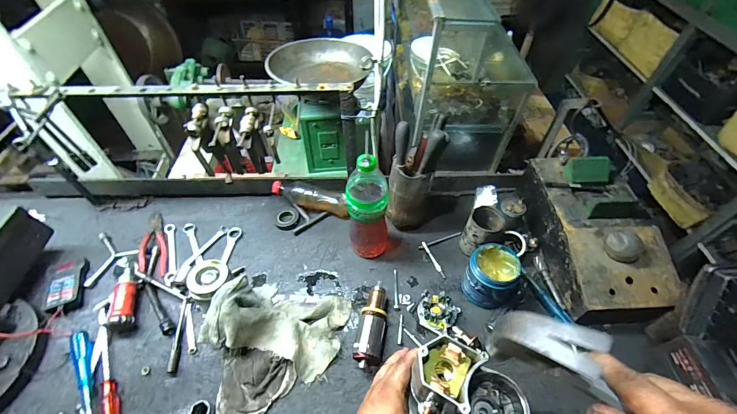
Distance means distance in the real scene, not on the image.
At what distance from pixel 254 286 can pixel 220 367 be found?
0.158m

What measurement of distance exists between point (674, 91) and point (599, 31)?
21.61 inches

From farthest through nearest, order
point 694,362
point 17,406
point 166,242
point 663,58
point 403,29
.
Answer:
1. point 663,58
2. point 403,29
3. point 166,242
4. point 17,406
5. point 694,362

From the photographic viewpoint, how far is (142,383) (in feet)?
1.955

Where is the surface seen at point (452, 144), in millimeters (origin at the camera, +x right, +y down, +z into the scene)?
(227, -170, 917)

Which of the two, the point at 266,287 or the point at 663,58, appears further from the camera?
the point at 663,58

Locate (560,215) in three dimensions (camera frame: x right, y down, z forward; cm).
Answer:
(38.5, 1.7, 67.6)

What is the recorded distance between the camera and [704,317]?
1.386 ft

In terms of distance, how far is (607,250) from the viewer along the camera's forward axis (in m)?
0.641

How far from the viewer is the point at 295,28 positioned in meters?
2.499

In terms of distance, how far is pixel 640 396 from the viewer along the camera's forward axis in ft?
0.806

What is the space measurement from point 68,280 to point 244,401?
459 mm

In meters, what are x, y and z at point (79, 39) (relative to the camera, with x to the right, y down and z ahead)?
(-0.763, -0.443, 0.893)

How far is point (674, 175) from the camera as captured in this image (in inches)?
53.36

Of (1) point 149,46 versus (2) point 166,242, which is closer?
(2) point 166,242

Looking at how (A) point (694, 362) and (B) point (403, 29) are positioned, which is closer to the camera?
(A) point (694, 362)

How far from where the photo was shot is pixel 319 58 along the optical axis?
881mm

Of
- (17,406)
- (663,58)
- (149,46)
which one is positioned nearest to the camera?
(17,406)

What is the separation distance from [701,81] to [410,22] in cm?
116.3

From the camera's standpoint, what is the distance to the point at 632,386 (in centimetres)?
25.2

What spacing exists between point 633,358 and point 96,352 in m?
0.957

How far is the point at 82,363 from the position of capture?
1.939 ft

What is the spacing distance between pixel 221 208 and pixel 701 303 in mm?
897
